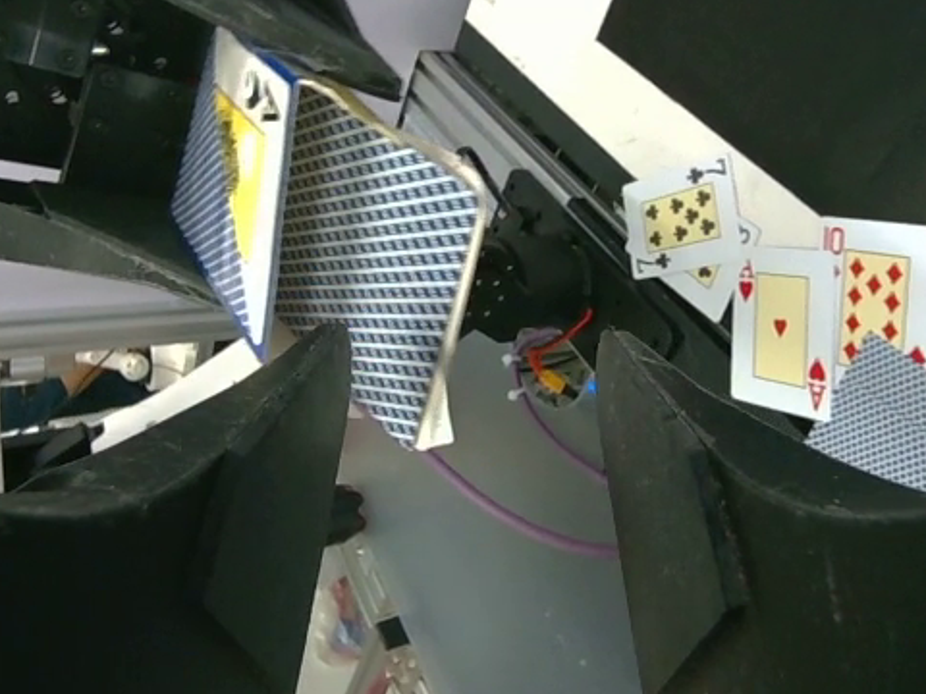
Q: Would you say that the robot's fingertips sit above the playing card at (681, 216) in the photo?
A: no
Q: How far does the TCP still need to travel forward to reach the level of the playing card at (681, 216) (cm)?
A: 23.1 centimetres
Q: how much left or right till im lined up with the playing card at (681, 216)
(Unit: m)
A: 0.121 metres right
